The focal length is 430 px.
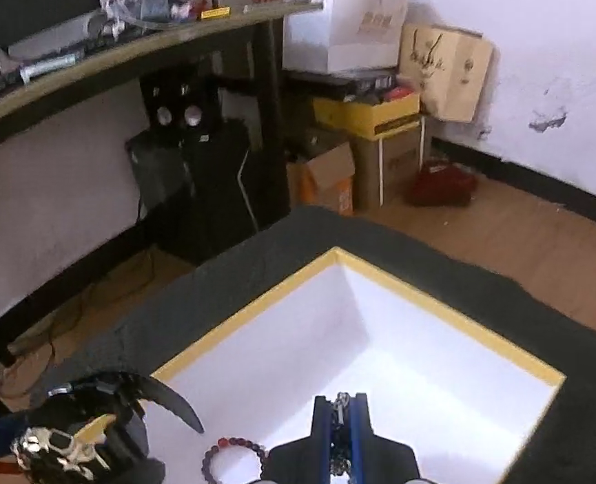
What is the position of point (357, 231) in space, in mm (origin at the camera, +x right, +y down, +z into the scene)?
(88, -16, 623)

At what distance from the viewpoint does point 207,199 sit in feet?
3.694

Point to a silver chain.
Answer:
[340,407]

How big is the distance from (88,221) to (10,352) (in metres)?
0.508

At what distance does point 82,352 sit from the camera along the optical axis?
0.485 metres

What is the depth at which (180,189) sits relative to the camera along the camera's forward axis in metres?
1.131

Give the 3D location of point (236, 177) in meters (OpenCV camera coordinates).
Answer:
(-0.172, -0.181, 1.165)

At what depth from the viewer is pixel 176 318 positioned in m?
0.514

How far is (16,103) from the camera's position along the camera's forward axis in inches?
21.24

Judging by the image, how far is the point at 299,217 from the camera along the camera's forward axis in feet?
2.197

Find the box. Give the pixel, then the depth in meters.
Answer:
(435, 331), 0.347 meters

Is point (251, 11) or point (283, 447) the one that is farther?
point (251, 11)

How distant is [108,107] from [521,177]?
1510mm

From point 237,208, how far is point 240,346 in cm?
86.8

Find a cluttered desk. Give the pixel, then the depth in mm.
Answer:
[29, 83], 574 mm

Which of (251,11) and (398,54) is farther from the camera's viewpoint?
(398,54)

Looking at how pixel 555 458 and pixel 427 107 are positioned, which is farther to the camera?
pixel 427 107

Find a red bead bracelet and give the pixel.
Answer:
(232, 465)

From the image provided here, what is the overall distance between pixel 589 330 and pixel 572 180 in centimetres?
119.5

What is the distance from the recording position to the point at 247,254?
60.3cm

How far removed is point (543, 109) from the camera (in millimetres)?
1308
